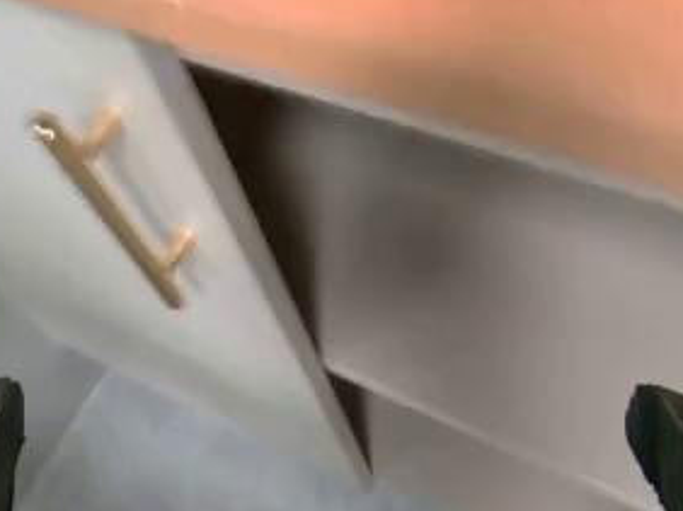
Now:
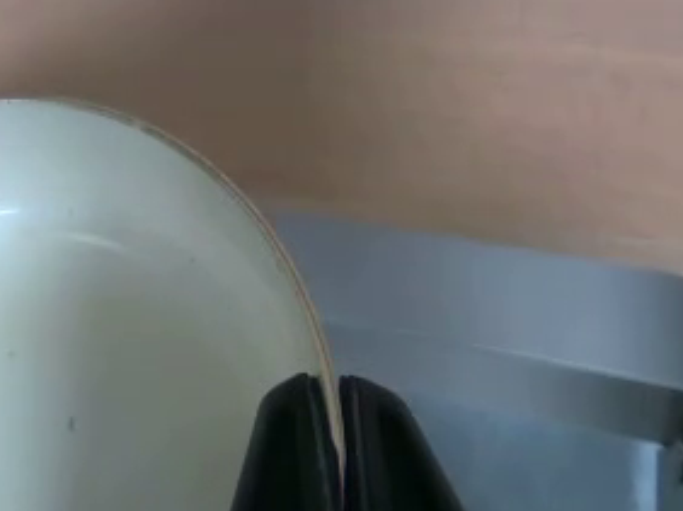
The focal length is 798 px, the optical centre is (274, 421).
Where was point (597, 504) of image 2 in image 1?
out of view
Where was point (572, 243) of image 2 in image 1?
out of view
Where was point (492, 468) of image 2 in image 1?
out of view
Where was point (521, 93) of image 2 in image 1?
out of view
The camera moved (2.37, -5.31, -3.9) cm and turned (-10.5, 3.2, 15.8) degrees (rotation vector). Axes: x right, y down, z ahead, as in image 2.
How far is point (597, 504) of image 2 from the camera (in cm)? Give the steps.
Match in image 1: out of view, so can't triangulate
Depth by eye ≈ 88.0 cm
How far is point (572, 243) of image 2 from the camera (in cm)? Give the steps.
Match in image 1: out of view, so can't triangulate
Depth by eye ≈ 18.3 cm
